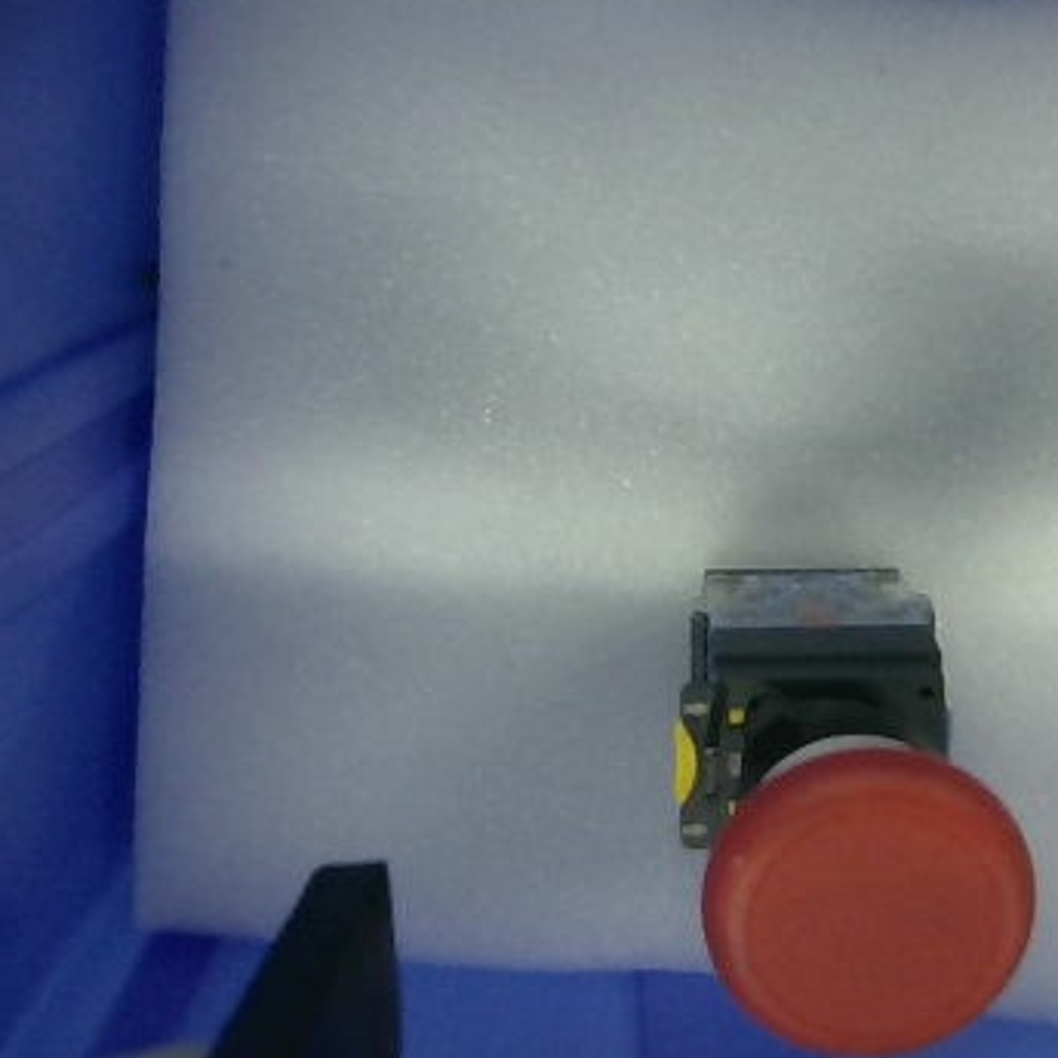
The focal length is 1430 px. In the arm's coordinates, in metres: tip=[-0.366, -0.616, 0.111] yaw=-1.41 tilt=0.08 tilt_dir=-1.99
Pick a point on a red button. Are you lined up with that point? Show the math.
Red button: pixel (859, 878)
Spot straight below the gripper: (818, 887)
Gap right in the image ≈ 0.005 m
Gap up in the image ≈ 0.001 m
Image right, in the arm's axes = (cos(yaw), sin(yaw)) = (cos(-1.41), sin(-1.41)) = (0.160, -0.987)
Image up, in the arm's axes = (-sin(yaw), cos(yaw)) = (0.987, 0.160)
Move = gap right · image right + gap up · image up = 0.005 · (0.160, -0.987) + 0.001 · (0.987, 0.160) = (0.002, -0.005) m
Goal = tip + move = (-0.366, -0.616) + (0.002, -0.005) = (-0.364, -0.621) m
Distance to move = √(0.002² + (-0.005)²) = 0.005 m
Lined up (within 0.02 m)? 0.005 < 0.02, so yes
